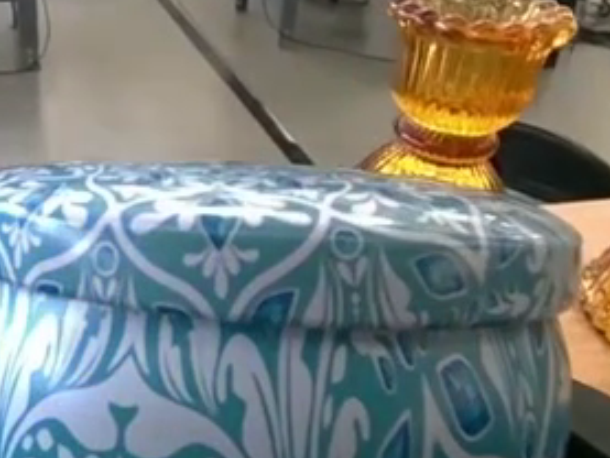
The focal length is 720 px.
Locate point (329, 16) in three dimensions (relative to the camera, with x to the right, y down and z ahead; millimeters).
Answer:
(102, -1041, 3616)

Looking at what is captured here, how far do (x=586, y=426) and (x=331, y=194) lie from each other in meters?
0.038

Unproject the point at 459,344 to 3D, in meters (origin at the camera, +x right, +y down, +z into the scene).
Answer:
(0.013, 0.010, 0.064)

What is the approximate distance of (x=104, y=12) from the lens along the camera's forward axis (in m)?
3.291

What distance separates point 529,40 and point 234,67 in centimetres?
285.0

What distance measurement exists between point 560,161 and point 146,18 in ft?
10.592

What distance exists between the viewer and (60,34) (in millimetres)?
2999

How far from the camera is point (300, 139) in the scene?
8.032ft

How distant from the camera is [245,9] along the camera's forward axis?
11.668 feet

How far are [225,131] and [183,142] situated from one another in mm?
173

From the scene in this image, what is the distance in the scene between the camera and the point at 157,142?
229.8 centimetres

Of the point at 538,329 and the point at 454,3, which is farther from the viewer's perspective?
the point at 454,3

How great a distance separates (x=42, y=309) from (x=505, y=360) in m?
0.041

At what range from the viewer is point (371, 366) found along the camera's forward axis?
60 millimetres

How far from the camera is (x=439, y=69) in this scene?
6.58 inches

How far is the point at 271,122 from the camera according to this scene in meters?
2.525

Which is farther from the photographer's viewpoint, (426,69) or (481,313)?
(426,69)

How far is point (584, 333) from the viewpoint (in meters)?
0.237

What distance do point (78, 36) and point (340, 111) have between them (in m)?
1.214

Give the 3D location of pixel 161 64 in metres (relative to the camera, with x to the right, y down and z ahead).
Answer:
(-0.584, -0.671, 2.872)
